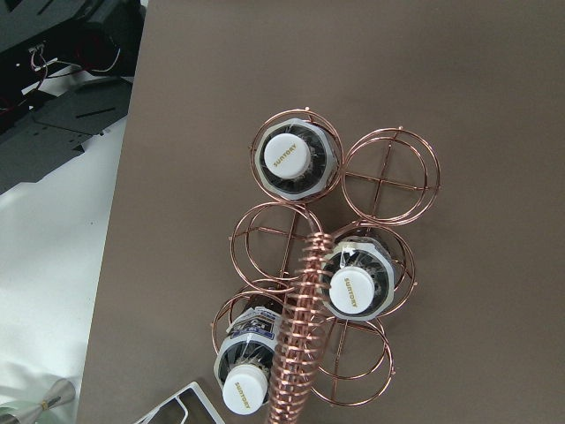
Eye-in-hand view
In this image, which is closer: the spot at pixel (13, 303) or the spot at pixel (507, 27)? -> I'd say the spot at pixel (507, 27).
Guess how far the spot at pixel (311, 247) is from the lens. -> Approximately 12.3 inches.
What distance is the spot at pixel (199, 379) from the camera at? -> Roughly 20.6 inches.
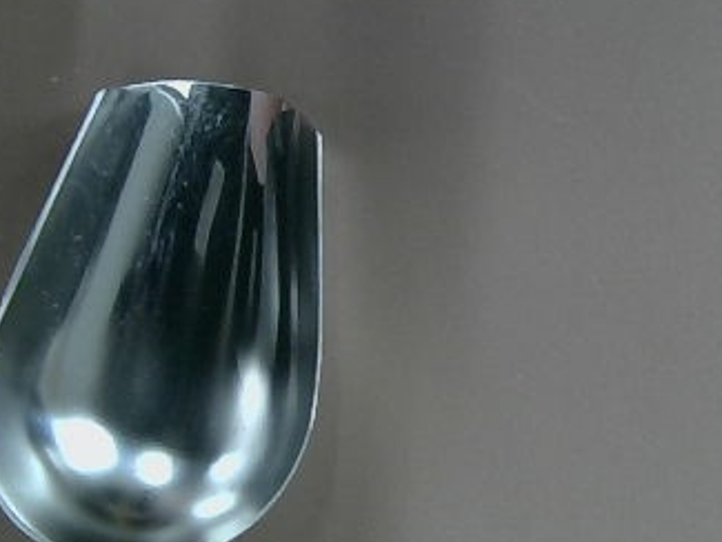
Guess how far the spot at pixel (583, 105) is from the lens. -> Approximately 12.7 inches.
What distance is the spot at pixel (103, 256) from the camera at? -> Roughly 12.4 inches.
